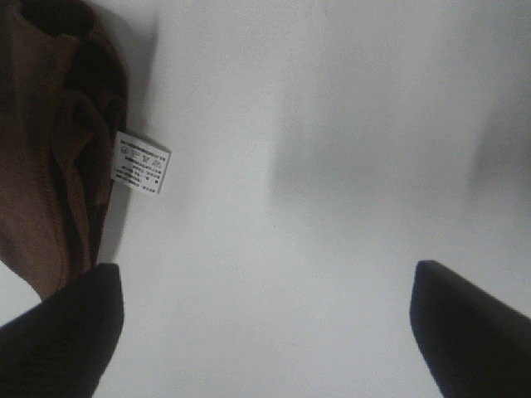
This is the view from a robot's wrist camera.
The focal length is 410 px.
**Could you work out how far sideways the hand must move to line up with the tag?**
63 mm left

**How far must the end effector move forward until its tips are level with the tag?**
102 mm

